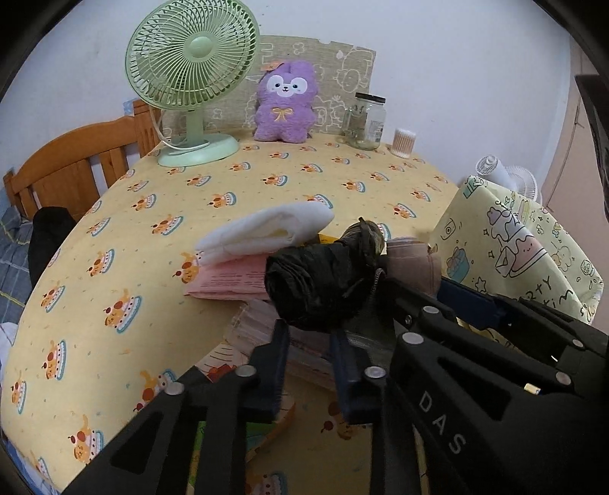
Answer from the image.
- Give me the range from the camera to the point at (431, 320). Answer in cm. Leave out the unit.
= 7.7
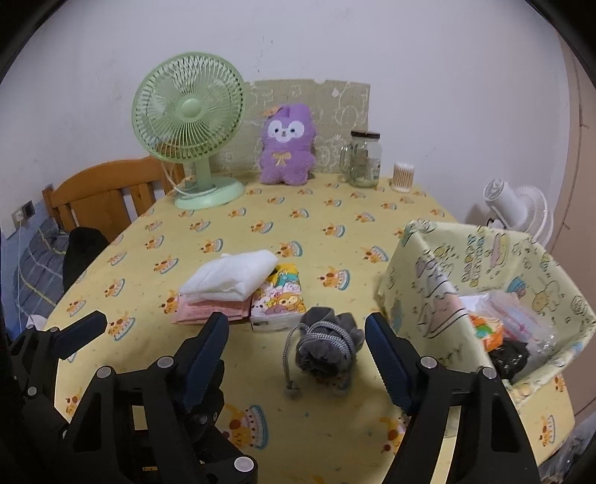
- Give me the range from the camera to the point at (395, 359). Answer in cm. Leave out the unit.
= 7.6
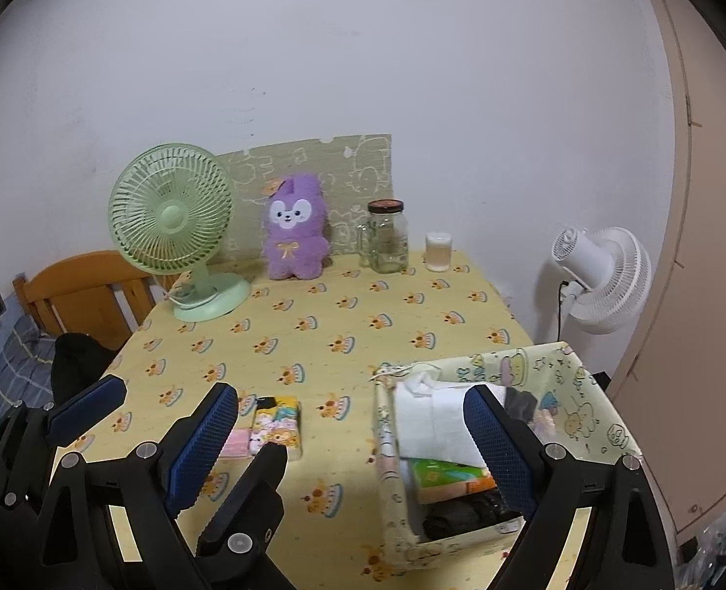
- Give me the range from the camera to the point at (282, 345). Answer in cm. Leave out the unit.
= 43.9
